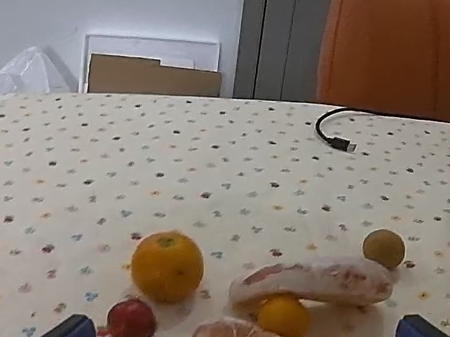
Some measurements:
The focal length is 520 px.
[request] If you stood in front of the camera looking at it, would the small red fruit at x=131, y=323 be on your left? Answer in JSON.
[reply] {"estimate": "no"}
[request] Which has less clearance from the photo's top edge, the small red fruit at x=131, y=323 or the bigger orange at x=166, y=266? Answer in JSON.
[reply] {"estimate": "the bigger orange"}
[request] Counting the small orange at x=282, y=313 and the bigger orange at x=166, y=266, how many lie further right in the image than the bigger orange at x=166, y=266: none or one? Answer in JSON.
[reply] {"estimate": "one"}
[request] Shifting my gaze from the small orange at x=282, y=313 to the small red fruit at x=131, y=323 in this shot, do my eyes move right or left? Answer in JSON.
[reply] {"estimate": "left"}
